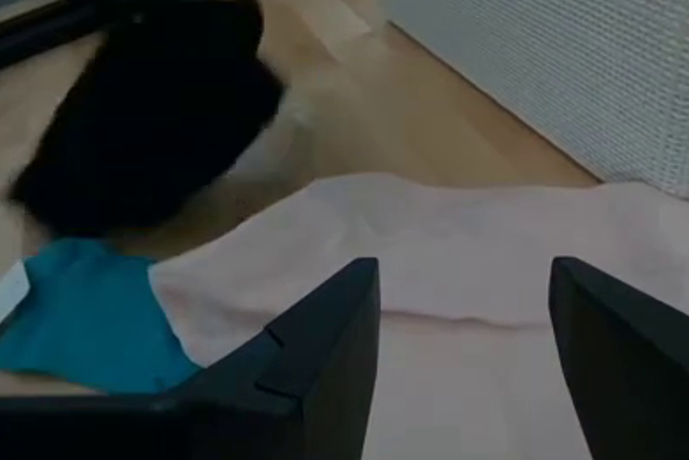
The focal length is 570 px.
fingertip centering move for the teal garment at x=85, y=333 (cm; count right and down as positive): [-19, +14]
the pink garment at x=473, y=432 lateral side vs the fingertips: right
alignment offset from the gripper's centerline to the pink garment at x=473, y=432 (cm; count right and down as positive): [+2, +13]
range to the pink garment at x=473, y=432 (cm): 25
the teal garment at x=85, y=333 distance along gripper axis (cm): 17
